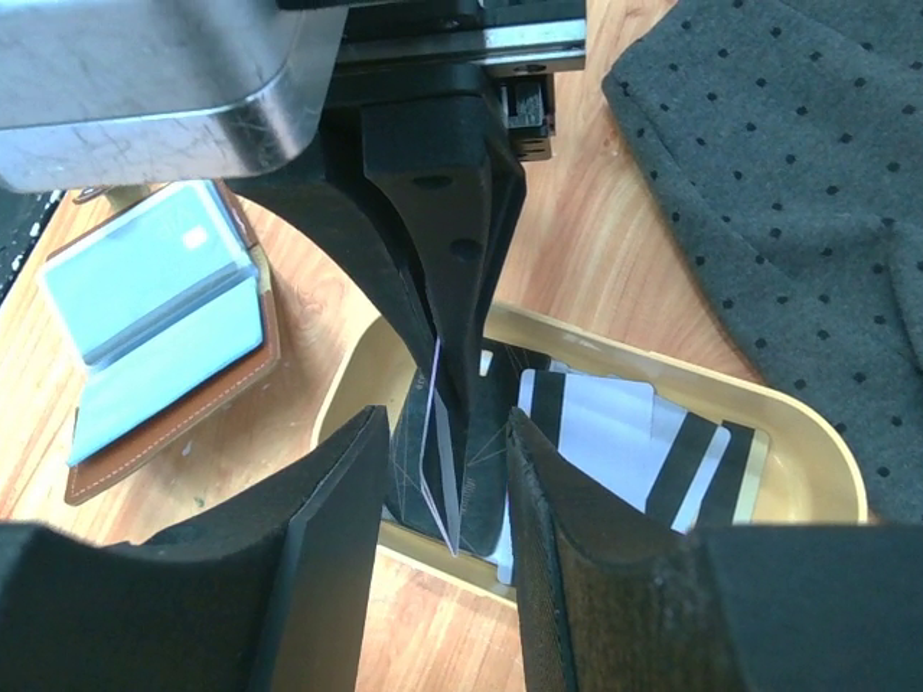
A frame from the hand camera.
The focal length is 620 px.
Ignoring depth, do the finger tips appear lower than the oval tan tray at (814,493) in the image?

no

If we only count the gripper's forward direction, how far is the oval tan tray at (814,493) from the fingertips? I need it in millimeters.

26 millimeters

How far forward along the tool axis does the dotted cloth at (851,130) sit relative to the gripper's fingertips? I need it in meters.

0.152 meters

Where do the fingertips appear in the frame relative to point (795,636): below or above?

above

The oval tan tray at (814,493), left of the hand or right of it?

right

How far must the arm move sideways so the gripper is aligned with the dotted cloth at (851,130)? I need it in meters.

right by 0.166 meters

